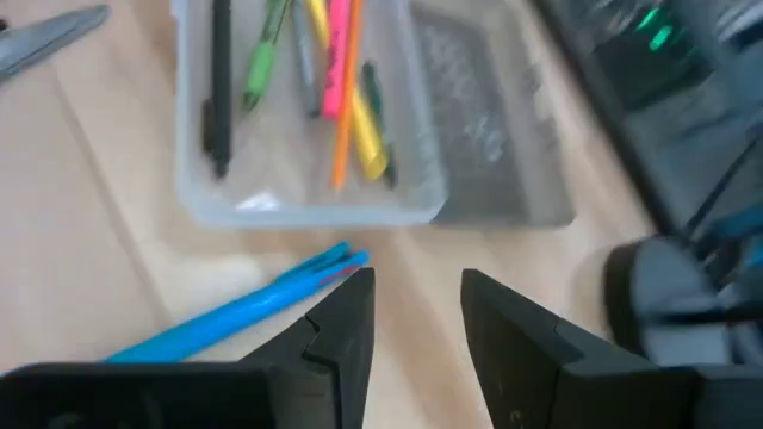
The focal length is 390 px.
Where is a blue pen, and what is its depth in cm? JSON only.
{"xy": [240, 315], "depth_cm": 17.0}
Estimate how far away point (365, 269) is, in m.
0.105
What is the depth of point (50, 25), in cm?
17.5
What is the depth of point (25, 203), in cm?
15.2
